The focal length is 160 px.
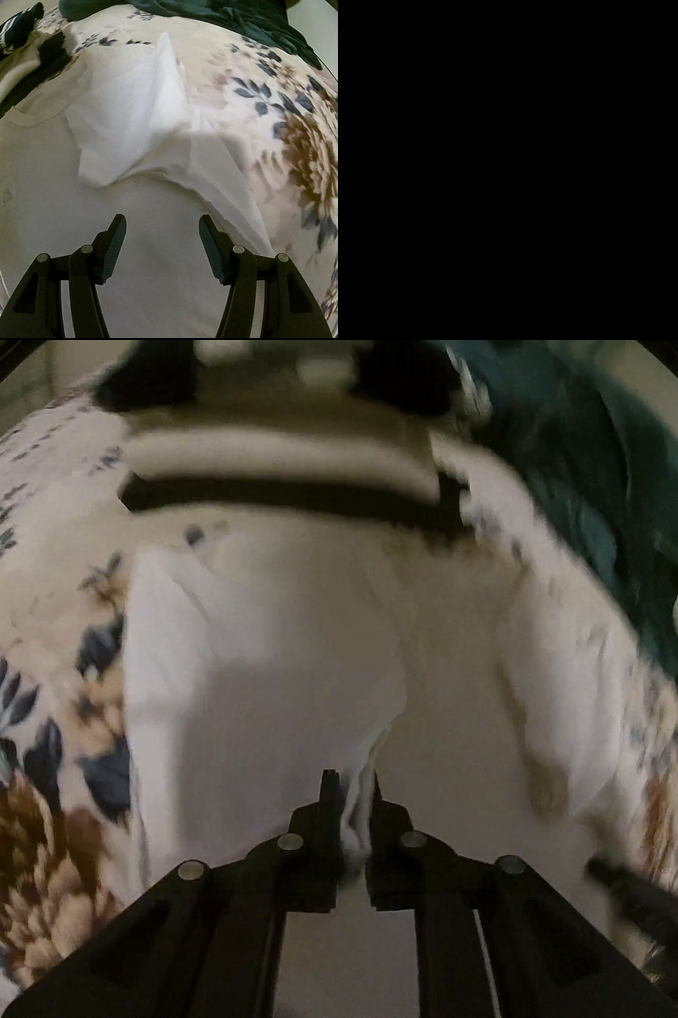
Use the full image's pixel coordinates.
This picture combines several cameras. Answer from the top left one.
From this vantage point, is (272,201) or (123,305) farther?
(272,201)

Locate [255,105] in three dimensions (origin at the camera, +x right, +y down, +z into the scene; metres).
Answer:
(0.115, -0.086, 0.179)

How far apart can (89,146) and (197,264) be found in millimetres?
164

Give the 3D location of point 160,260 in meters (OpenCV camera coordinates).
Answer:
(-0.008, 0.084, 0.130)

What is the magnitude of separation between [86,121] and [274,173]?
0.227 meters

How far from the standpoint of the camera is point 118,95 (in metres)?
0.176

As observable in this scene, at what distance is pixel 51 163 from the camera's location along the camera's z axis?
154mm

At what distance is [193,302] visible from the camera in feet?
0.384

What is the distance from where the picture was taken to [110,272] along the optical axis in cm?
6.9

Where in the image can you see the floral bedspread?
(306, 130)

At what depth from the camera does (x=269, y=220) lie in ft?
0.462

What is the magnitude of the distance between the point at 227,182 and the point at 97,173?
0.418 feet

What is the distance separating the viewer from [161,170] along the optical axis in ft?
0.490

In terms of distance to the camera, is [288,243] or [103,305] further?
[288,243]

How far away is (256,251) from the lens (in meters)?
0.126

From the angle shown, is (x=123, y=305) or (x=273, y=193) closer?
(x=123, y=305)

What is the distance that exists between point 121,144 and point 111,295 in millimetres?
157

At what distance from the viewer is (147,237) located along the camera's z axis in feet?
0.444
